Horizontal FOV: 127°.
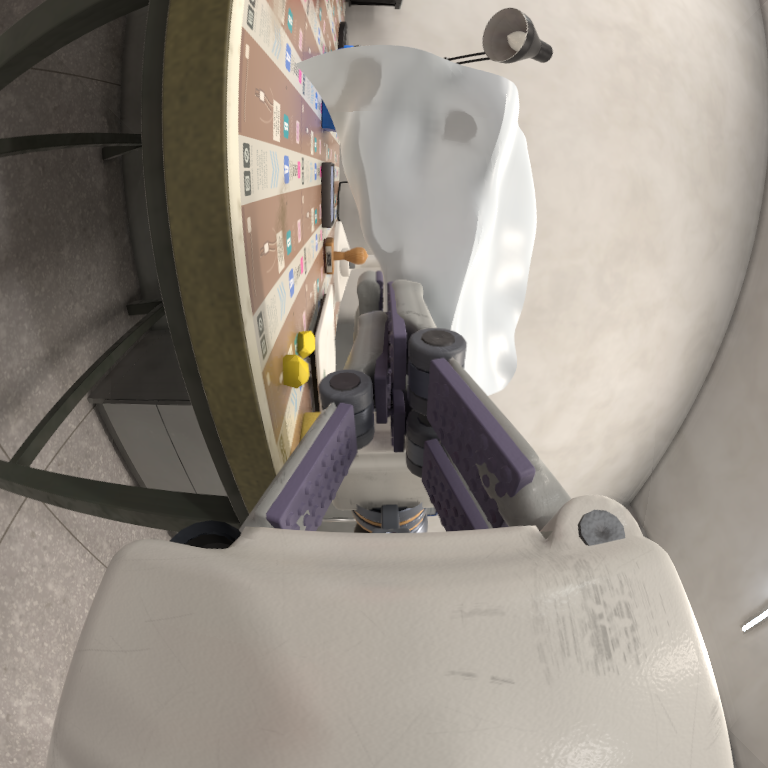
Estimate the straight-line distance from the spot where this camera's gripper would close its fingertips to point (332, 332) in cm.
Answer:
45.6

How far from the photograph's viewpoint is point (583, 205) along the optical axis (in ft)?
3.113

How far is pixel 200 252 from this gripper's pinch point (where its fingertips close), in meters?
0.112

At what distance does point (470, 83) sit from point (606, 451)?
2055 mm

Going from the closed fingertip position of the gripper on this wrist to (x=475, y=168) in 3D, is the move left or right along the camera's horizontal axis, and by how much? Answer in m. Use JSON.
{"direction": "right", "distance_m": 0.033}

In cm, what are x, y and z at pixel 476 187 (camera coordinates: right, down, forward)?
(3.6, -7.7, 11.8)

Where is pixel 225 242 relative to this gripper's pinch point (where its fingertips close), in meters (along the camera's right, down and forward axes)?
(-0.081, -0.057, 0.021)

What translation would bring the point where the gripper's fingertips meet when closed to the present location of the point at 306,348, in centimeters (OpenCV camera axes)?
(-8.0, -2.3, 21.1)

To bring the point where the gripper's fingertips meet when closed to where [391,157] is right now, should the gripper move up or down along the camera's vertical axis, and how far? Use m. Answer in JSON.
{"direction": "up", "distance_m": 0.084}

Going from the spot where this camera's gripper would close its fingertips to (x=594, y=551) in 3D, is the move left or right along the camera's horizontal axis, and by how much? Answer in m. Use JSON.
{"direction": "right", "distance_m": 0.025}

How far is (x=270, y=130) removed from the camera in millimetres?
186

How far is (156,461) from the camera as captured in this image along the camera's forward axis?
0.862 meters

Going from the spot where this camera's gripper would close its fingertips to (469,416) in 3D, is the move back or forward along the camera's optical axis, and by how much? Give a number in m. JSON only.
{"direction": "back", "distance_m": 0.064}

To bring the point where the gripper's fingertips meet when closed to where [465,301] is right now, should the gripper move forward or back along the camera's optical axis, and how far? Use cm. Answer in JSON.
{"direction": "forward", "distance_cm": 3.2}

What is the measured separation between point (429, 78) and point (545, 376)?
1408 millimetres

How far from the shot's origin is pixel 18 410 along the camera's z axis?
47.8cm

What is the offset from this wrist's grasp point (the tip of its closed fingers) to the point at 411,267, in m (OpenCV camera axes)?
(0.009, -0.034, 0.005)

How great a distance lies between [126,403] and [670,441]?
2.744 m

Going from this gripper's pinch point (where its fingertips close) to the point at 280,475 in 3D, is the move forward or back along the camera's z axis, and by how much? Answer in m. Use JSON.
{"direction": "back", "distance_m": 0.061}

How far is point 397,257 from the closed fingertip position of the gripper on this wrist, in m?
0.043
